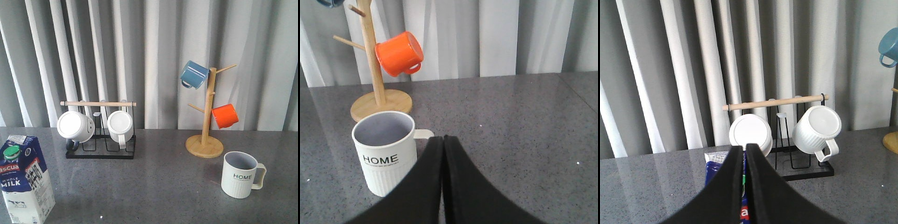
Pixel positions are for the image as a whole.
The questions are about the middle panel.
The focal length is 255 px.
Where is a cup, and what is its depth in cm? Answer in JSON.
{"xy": [384, 156], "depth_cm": 32.0}
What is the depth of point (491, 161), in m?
0.415
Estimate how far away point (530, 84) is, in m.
0.629
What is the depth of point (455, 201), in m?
0.065
